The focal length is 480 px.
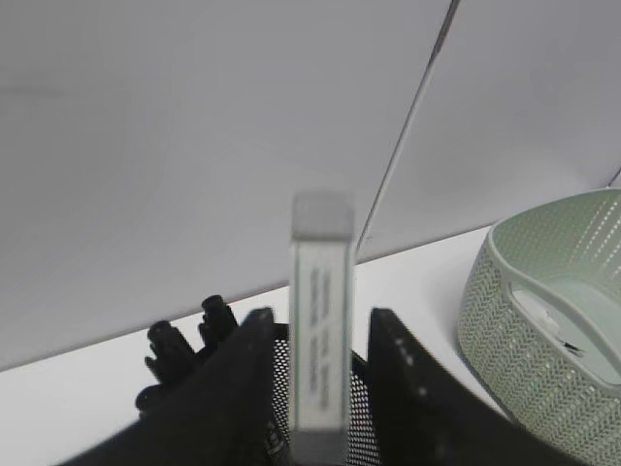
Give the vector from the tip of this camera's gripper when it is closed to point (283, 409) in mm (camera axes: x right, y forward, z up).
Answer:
(-13, 62, -38)

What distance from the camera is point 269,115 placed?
0.24 m

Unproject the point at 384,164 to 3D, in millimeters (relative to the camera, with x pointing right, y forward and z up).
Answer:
(51, 326, 35)

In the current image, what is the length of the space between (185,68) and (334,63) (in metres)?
0.08

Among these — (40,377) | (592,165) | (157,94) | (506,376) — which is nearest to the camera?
(157,94)

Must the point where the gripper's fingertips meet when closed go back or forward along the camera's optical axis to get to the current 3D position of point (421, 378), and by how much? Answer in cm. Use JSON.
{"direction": "back", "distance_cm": 3.5}

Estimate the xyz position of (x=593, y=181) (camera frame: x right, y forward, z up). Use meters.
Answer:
(0.332, 0.565, 0.041)

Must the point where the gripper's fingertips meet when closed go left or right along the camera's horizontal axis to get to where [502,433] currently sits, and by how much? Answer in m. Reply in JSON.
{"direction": "right", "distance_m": 0.024}

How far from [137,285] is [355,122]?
0.16m

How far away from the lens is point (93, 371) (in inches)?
10.40

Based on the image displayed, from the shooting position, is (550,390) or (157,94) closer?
(157,94)

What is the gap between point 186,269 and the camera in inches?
11.04

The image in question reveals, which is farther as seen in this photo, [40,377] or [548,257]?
[548,257]

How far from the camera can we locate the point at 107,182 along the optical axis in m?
0.22

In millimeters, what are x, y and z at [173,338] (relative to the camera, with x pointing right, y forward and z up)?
(-46, 159, -41)

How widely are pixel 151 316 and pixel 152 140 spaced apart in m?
0.12

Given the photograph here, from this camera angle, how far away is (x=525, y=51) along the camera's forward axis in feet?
1.09

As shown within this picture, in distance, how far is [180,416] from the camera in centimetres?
7.3

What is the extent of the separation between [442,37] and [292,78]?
0.10 m

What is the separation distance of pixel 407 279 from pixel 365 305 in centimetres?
5.1

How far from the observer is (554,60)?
36.0cm

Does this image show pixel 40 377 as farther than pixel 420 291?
No

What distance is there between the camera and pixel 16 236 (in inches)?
8.22

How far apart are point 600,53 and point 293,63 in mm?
294

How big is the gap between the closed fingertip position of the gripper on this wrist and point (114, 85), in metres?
0.14

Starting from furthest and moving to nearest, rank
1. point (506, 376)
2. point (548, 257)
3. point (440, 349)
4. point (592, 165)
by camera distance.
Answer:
point (592, 165)
point (548, 257)
point (440, 349)
point (506, 376)

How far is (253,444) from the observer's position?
0.297 ft
